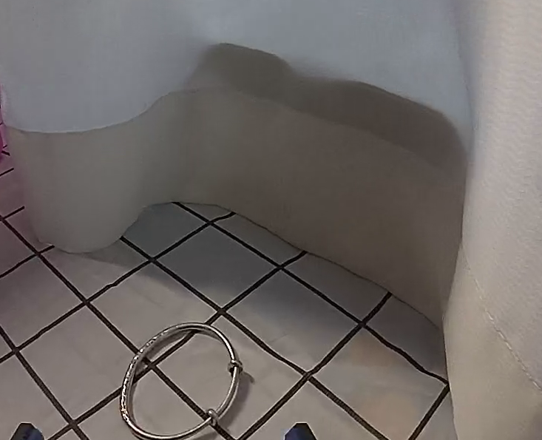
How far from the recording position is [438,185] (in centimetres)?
17.0

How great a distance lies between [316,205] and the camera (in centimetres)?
21.4

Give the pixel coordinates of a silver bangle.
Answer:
(182,383)

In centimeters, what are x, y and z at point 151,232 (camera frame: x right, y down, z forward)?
(-6.0, 0.6, 22.9)

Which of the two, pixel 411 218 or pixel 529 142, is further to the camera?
pixel 411 218

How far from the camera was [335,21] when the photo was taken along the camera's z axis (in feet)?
0.56

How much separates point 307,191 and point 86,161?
0.10m

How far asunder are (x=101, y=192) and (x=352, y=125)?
11.6cm

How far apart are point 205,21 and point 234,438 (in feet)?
0.59

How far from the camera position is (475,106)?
0.416 feet

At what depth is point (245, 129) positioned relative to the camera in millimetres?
220

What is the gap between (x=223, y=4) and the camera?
0.20 m

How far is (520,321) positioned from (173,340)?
5.17 inches

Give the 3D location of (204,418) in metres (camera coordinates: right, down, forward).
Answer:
(-0.022, 0.071, 0.152)

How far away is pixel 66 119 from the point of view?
0.582 ft

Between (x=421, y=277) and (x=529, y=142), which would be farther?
(x=421, y=277)

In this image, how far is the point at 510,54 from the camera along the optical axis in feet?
0.29

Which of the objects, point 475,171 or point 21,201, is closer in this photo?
point 475,171
